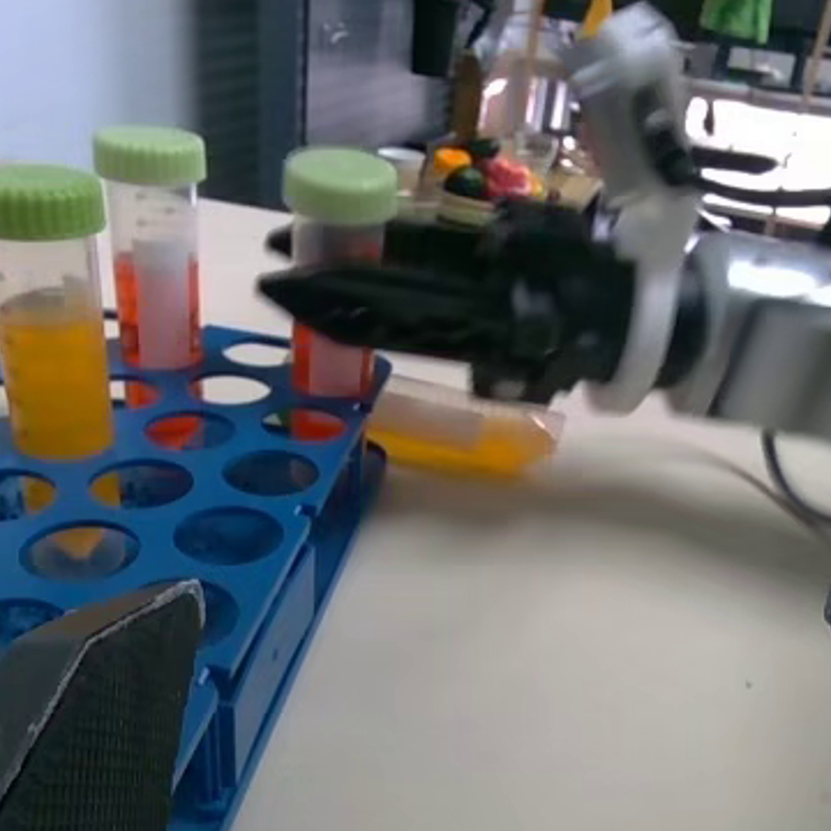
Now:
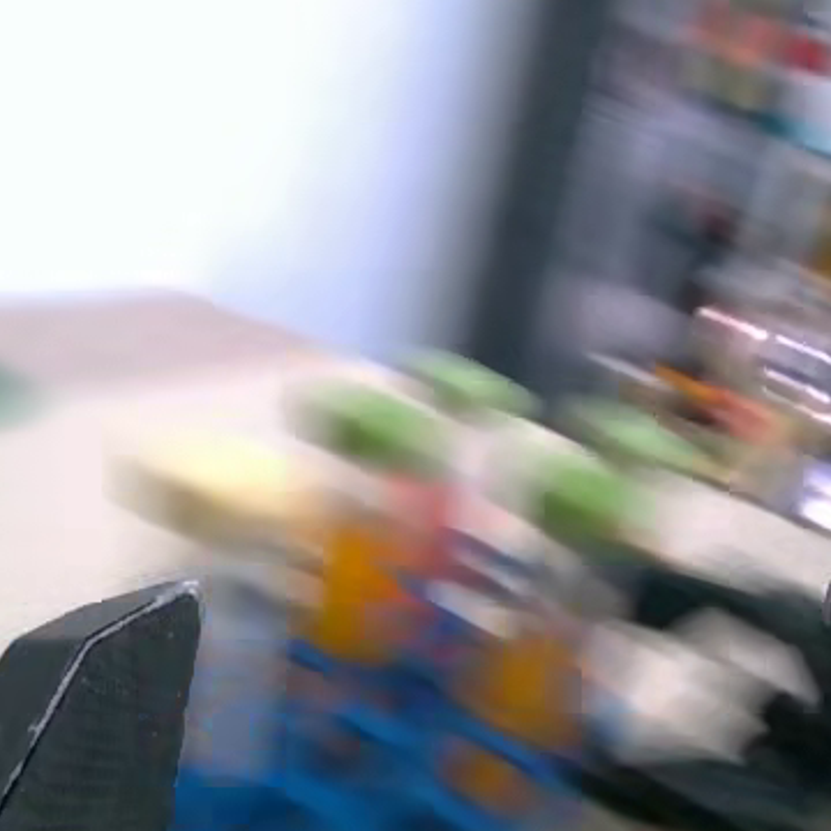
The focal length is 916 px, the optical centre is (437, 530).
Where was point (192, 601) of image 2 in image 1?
on the gripper
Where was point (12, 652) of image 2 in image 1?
on the gripper
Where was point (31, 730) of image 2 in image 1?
on the gripper
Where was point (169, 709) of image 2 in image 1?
on the gripper
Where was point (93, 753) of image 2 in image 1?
on the gripper
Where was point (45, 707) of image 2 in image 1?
on the gripper
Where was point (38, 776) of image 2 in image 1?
on the gripper
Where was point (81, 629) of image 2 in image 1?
on the gripper
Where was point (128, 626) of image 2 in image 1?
on the gripper
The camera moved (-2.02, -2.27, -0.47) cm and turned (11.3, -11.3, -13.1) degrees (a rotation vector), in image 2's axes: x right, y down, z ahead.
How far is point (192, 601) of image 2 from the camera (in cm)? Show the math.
In image 1: it moves with the camera, so can't triangulate
Estimated depth ≈ 9.9 cm
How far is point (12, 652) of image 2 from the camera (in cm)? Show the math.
In image 1: it moves with the camera, so can't triangulate
Estimated depth ≈ 7.5 cm
